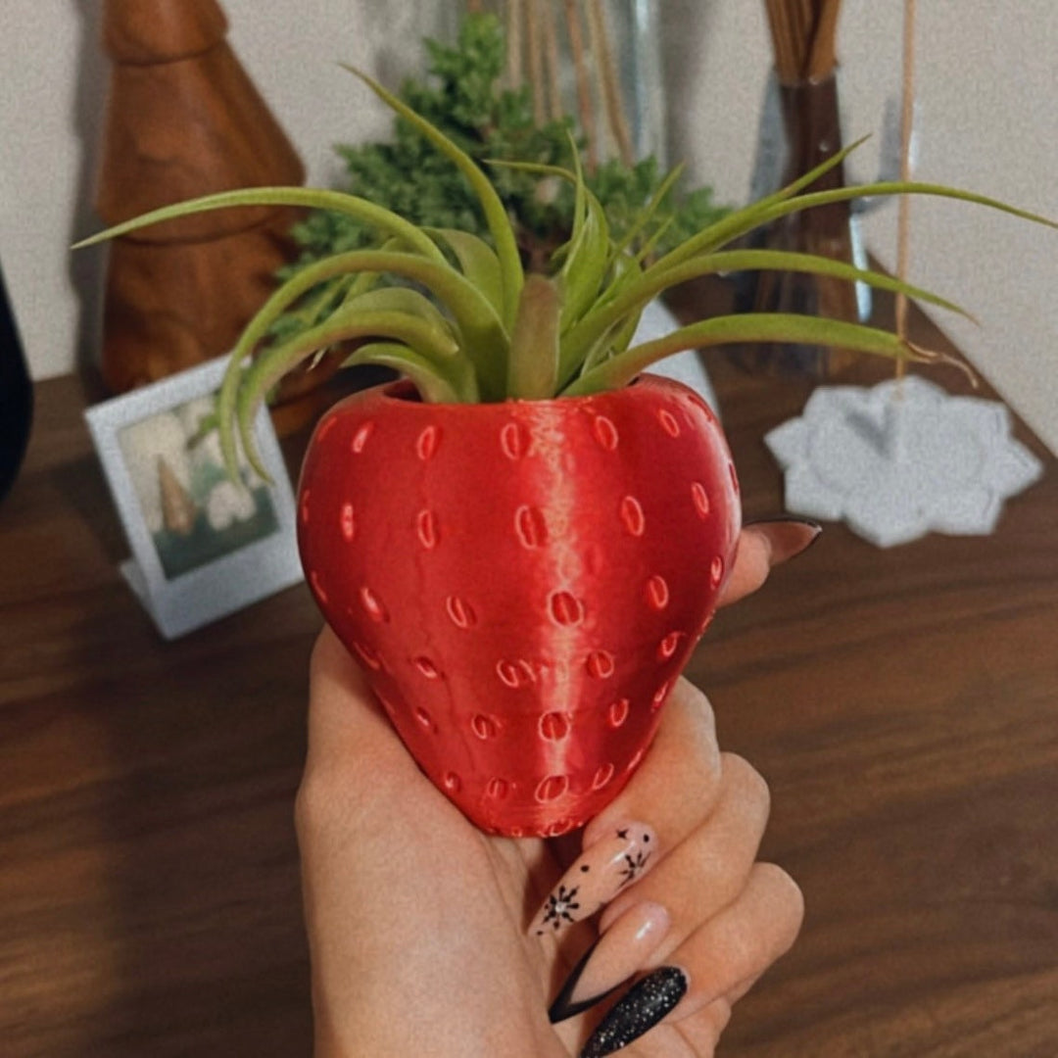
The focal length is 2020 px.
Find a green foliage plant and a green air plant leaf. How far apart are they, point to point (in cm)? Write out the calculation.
Green foliage plant: pixel (483, 141), depth ~ 59.8 cm
Green air plant leaf: pixel (719, 265), depth ~ 35.8 cm
Difference across the image ~ 8.3 cm
Depth difference = 59.8 - 35.8 = 24.0 cm
Total distance = sqrt(difference across the image**2 + depth difference**2) = sqrt(8.3**2 + 24.0**2) = 25.4 cm
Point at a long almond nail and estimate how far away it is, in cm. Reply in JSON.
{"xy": [597, 877], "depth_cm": 40.2}
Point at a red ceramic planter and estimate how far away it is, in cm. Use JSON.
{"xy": [520, 579], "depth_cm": 36.3}
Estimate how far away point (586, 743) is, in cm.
39.3
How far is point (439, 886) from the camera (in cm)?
40.9
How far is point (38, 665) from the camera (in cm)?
58.2
